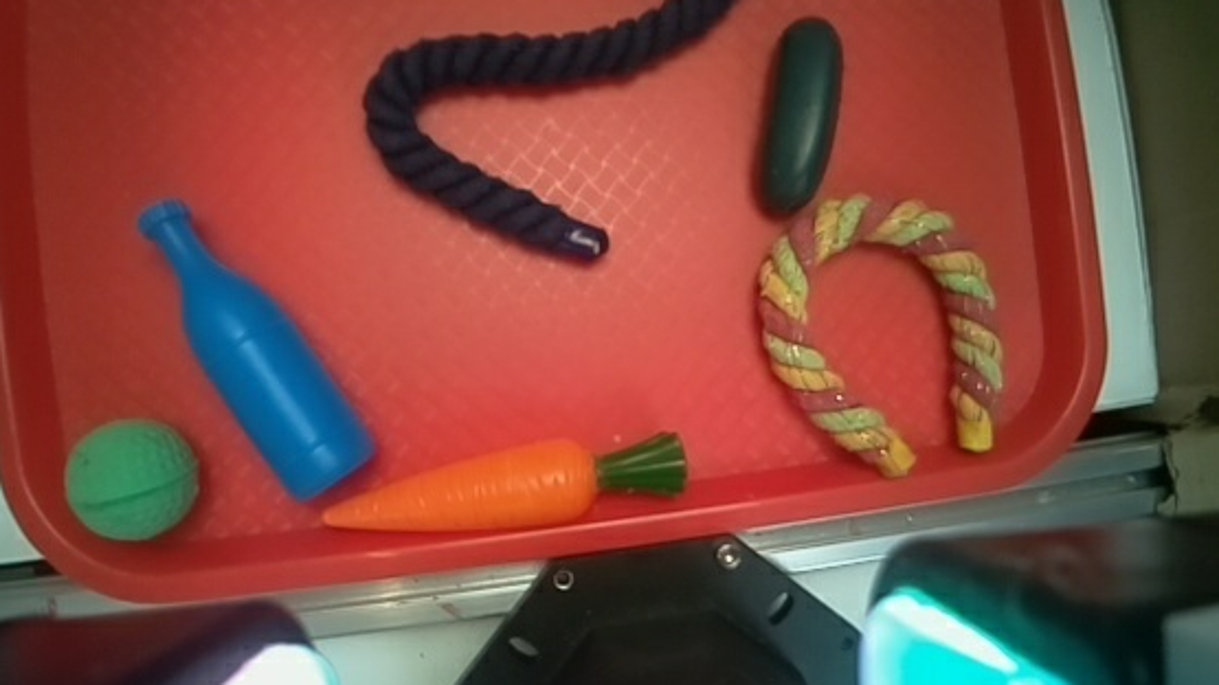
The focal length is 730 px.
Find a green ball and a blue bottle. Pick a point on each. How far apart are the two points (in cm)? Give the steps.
Green ball: pixel (132, 470), depth ≈ 22.2 cm
Blue bottle: pixel (249, 347), depth ≈ 22.1 cm
Difference across the image ≈ 5.5 cm
Depth difference = 22.2 − 22.1 = 0.1 cm
Straight-line distance = √(difference across the image² + depth difference²) = √(5.5² + 0.1²) = 5.5 cm
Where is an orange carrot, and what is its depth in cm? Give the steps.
Position in the image: (532, 486)
Edge pixels: (323, 520), (683, 460)
Span in pixels = √((683 − 323)² + (520 − 460)²) = 365 px
True span ≈ 12.0 cm
Distance from the camera = focal length × true span ÷ span in pixels = 730 × 12.0 ÷ 365 = 24.0 cm
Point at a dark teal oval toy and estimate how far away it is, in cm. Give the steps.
Position in the image: (811, 51)
Edge pixels: (792, 212), (815, 18)
Span in pixels = √((815 − 792)² + (212 − 18)²) = 195 px
True span ≈ 6.4 cm
Distance from the camera = focal length × true span ÷ span in pixels = 730 × 6.4 ÷ 195 = 24.0 cm
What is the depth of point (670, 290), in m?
0.25
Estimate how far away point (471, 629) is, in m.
0.25
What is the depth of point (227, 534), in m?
0.24
